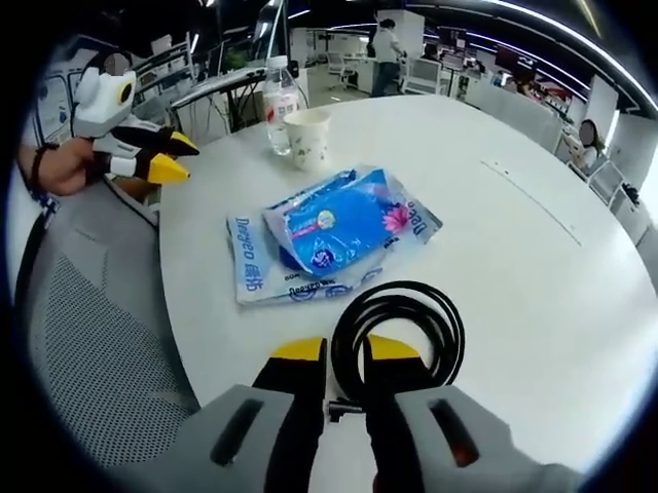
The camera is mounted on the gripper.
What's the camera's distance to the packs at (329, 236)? Maybe 20.6 cm.
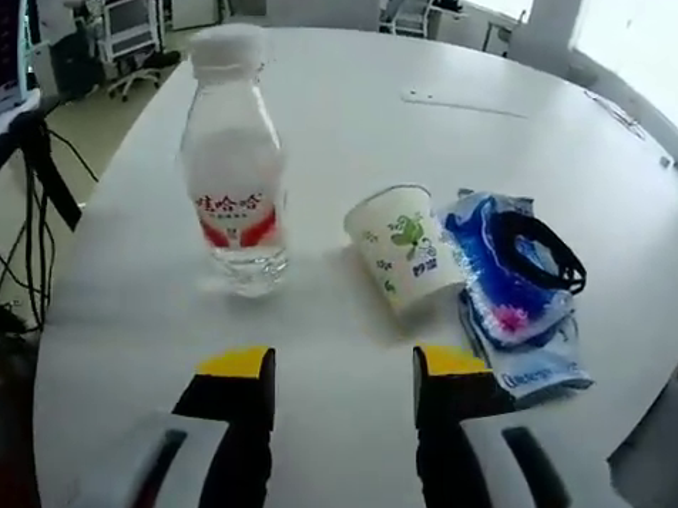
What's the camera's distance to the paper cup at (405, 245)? Maybe 19.4 cm.
